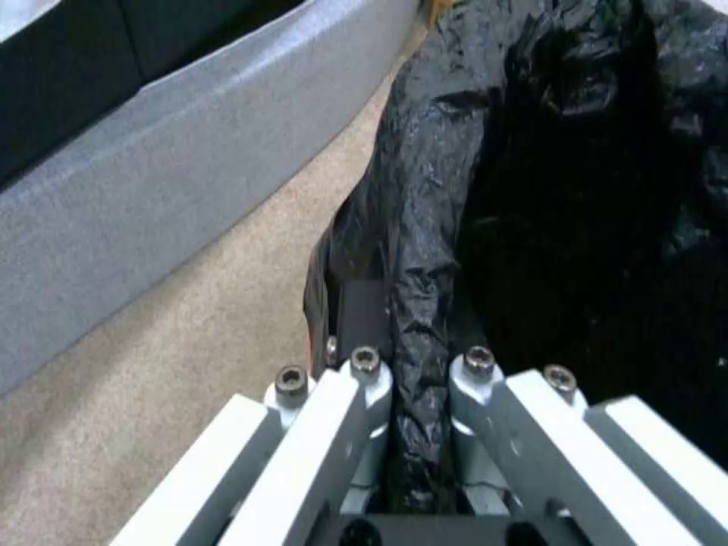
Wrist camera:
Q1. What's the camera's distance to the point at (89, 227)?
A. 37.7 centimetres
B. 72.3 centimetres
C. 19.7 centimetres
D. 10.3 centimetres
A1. A

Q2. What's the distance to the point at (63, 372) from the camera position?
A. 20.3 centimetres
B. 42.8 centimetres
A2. B

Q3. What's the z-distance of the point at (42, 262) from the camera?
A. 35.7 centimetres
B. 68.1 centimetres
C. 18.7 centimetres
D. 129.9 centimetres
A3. A

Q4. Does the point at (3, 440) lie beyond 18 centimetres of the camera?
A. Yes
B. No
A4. A

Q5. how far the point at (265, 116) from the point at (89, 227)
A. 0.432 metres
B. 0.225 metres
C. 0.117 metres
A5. B

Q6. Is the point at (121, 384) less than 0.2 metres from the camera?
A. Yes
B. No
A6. B

